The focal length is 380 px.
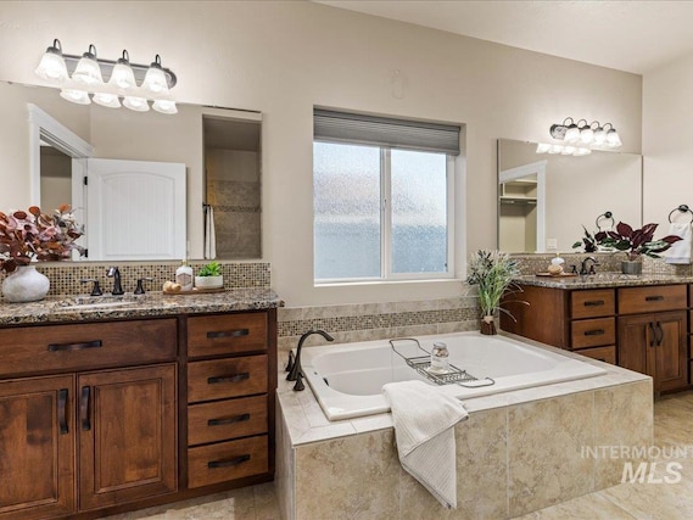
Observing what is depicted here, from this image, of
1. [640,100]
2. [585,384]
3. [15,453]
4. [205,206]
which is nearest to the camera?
[15,453]

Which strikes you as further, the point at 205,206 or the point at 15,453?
the point at 205,206

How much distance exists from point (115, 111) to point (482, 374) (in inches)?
105

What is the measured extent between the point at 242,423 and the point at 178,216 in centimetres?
118

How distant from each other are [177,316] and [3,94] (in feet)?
4.83

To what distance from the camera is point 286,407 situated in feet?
5.15

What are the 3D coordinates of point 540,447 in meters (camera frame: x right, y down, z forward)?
(0.82, 0.80, 1.61)

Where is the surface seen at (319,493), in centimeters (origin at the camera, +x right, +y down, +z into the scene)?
(-9, 81, 131)

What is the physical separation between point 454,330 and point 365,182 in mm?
1251

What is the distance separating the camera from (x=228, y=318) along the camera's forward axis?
1.70m

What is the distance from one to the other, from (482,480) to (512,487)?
0.16m

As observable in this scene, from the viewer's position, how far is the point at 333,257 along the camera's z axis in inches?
103

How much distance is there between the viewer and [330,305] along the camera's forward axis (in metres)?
2.45

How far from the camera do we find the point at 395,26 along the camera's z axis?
2.57 metres

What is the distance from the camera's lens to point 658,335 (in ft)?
8.75

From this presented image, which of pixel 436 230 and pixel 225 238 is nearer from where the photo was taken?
pixel 225 238

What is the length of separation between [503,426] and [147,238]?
1992 millimetres

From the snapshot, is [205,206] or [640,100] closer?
[205,206]

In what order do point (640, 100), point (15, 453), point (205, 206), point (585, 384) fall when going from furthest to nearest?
point (640, 100)
point (205, 206)
point (585, 384)
point (15, 453)

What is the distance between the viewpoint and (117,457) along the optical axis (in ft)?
5.12

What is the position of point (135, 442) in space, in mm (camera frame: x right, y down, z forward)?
(-894, 775, 1583)

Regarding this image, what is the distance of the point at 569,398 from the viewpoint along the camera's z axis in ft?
5.45

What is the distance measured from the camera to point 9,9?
6.19 feet
